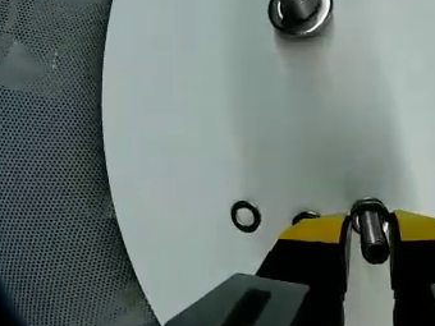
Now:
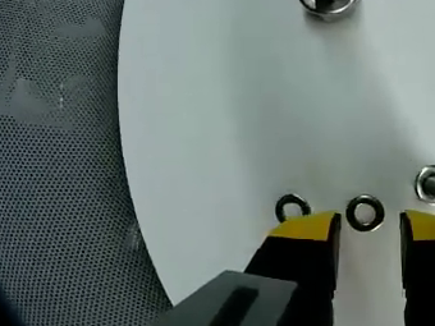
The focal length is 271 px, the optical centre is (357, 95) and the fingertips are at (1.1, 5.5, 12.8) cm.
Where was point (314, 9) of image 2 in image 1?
[281, 28]
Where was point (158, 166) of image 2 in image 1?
[134, 159]
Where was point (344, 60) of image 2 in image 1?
[311, 76]
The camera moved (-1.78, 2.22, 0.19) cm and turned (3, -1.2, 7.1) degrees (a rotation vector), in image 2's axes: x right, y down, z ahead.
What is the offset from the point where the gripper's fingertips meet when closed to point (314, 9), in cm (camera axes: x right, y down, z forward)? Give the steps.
Match in image 1: (281, 28)
Lens distortion: small
With the camera's turn undone = (281, 28) rotated by (-3, 1.2, -7.1) degrees = (281, 53)
Shift in y = 53 - 9 = 44 px
Pixels from centre = 53 - 95 = -42 px
Depth = (focal length · move down - pixels from centre · move ahead) / shift = (271 · 2.22 - (-42) · 0.19) / 44 = (601.62 - (-7.98)) / 44 = 609.6 / 44 = 13.9 cm
Right of the camera ≈ -2.3 cm
Down from the camera ≈ -4.6 cm
Offset = (right, down, depth) - fingertips = (-2.3, -4.6, 13.9) - (1.1, 5.5, 12.8) = (-3.4, -10.1, 1.1) cm
Between the fingers? no
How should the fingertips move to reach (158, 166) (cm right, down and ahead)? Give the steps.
Match in image 1: (134, 159)
Lens distortion: too large to triangulate
Estimated depth ≈ 13.8 cm
Right of the camera ≈ -13.1 cm
Down from the camera ≈ 4.7 cm
Offset = (right, down, depth) - fingertips = (-13.1, 4.7, 13.8) - (1.1, 5.5, 12.8) = (-14.2, -0.8, 1.0) cm
Between the fingers? no
